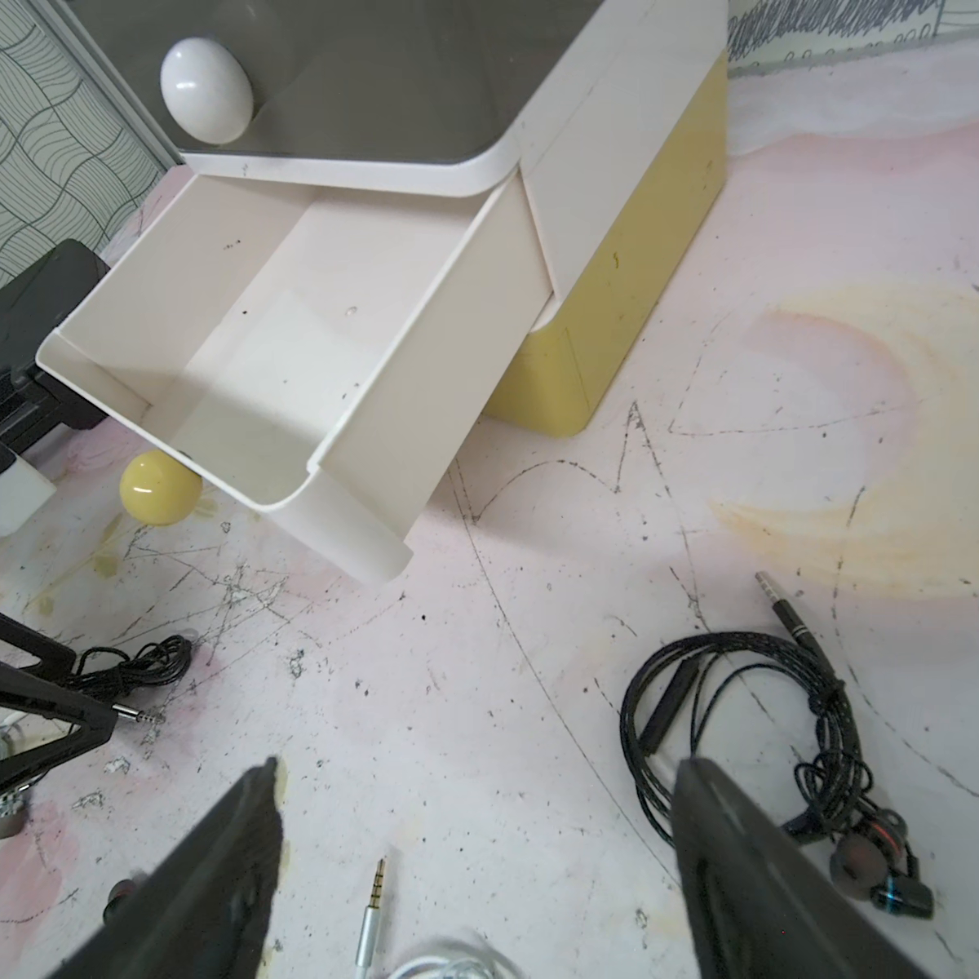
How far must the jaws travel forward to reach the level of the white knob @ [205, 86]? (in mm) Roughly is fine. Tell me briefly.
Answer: Estimated 152 mm.
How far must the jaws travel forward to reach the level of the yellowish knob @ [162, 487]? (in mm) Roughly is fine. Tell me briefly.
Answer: Estimated 123 mm.
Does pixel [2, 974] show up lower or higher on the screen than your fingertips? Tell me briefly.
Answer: Pixel [2, 974] is lower in the picture.
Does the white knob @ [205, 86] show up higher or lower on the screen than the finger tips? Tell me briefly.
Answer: The white knob @ [205, 86] is higher in the picture.
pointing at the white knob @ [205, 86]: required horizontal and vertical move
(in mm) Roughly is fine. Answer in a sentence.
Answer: Shift it 90 mm to the left and 115 mm up.
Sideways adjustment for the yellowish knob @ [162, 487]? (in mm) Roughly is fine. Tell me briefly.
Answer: Probably 120 mm to the left.
